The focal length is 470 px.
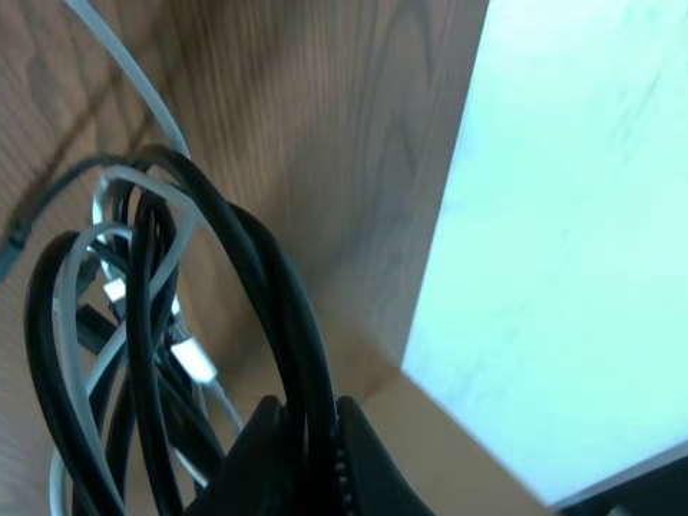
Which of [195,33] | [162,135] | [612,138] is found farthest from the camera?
[612,138]

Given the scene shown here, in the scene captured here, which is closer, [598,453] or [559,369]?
[559,369]

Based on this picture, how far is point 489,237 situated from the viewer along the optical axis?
0.565m

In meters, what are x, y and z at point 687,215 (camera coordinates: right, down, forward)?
(0.268, -0.033, 0.382)

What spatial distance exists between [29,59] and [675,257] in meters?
0.475

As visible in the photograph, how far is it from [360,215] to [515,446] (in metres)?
0.575

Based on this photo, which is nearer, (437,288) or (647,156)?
(647,156)

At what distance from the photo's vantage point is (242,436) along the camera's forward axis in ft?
0.239

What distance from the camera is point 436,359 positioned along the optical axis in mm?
852

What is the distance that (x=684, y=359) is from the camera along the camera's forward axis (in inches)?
18.25

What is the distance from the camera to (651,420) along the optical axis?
21.37 inches

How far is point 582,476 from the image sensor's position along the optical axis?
716 mm

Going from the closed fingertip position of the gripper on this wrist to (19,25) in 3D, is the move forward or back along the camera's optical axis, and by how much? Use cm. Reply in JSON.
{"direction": "forward", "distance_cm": 8.1}

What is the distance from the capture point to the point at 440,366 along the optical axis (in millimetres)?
857

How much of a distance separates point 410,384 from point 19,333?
823 millimetres

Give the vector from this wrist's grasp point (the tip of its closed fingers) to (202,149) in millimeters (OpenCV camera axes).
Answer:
(-79, -100, 184)

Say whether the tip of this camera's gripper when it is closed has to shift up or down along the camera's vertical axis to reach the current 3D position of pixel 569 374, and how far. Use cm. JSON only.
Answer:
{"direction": "down", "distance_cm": 11.3}

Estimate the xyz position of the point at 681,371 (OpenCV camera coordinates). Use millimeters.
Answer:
(326, 111, 473)

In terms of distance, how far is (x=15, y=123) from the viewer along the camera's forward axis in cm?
19.6

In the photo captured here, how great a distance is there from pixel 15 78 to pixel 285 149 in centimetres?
17.5

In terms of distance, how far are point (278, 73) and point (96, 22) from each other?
0.114m

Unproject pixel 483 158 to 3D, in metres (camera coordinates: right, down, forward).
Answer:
(0.146, -0.105, 0.503)

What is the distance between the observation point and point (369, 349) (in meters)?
0.768

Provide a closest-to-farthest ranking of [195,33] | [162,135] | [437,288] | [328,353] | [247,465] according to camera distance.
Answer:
[247,465]
[195,33]
[162,135]
[328,353]
[437,288]

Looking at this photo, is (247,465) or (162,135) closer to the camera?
(247,465)

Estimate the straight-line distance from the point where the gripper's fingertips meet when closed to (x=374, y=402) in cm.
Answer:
91.5

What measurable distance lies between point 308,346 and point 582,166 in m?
0.412
